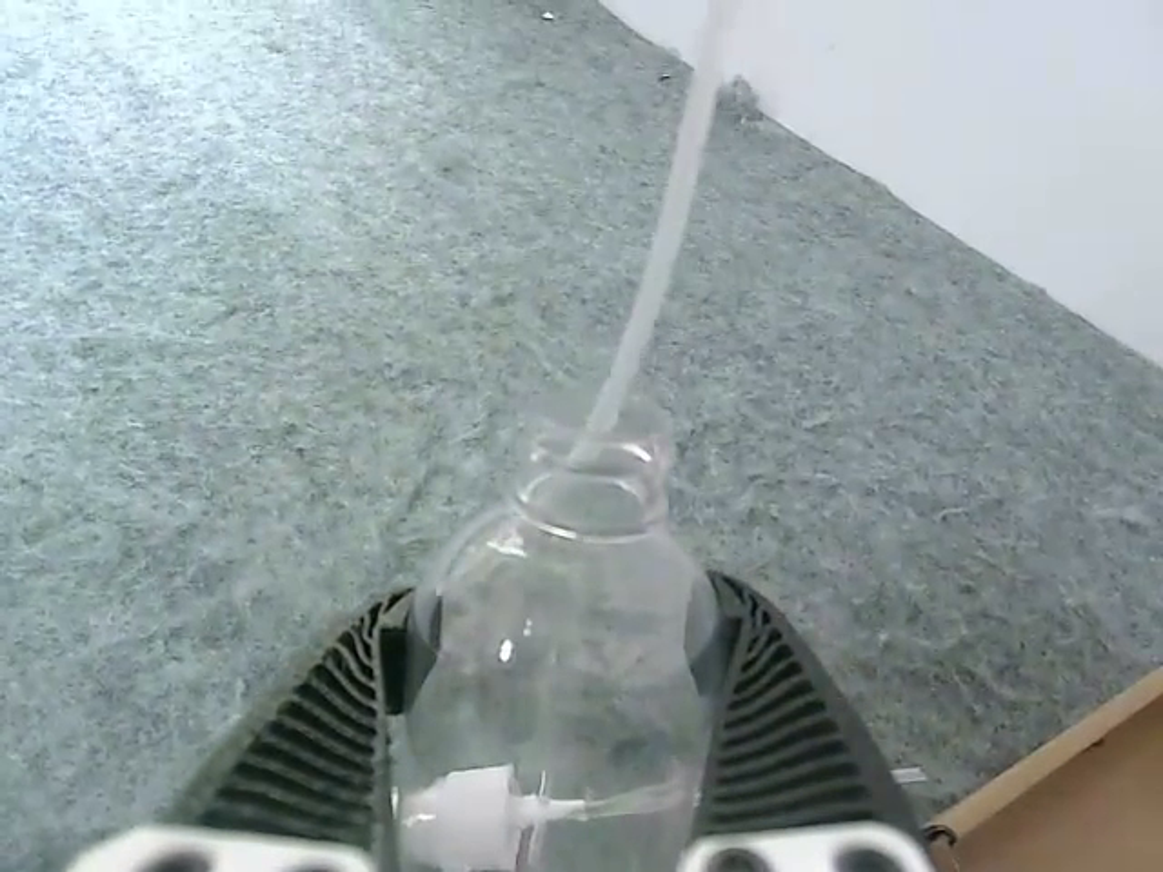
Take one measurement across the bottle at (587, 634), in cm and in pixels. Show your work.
Real size ≈ 4.4 cm
Edges: (409, 634), (718, 634)
Size in the image = 718 − 409 = 309 px
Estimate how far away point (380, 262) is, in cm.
31.9
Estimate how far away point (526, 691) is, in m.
0.131
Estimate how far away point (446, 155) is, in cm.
37.0
